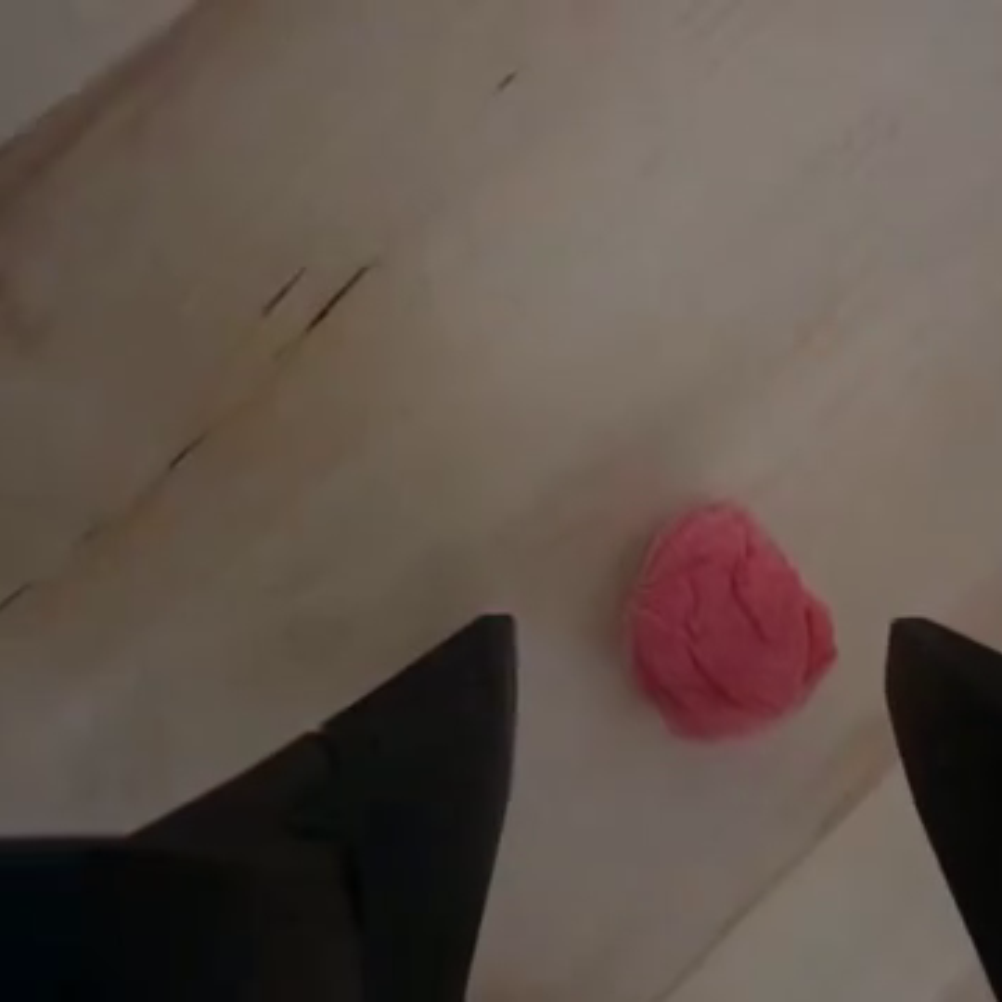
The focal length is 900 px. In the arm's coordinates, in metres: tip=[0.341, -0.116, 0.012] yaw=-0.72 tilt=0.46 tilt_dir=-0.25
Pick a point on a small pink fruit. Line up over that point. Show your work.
Small pink fruit: pixel (730, 619)
Where the gripper would land: (658, 639)
Gap right in the picture ≈ 0.010 m
Gap up in the picture ≈ 0.002 m
Picture right, in the arm's axes = (cos(yaw), sin(yaw)) = (cos(-0.72), sin(-0.72)) = (0.752, -0.659)
Picture up, in the arm's axes = (-sin(yaw), cos(yaw)) = (0.659, 0.752)
Move = gap right × picture right + gap up × picture up = 0.010 × (0.752, -0.659) + 0.002 × (0.659, 0.752) = (0.009, -0.005) m
Target = tip + move = (0.341, -0.116) + (0.009, -0.005) = (0.350, -0.121) m
Distance to move = √(0.009² + (-0.005)²) = 0.010 m
Already lined up (within 0.02 m)? 0.010 < 0.02, so yes
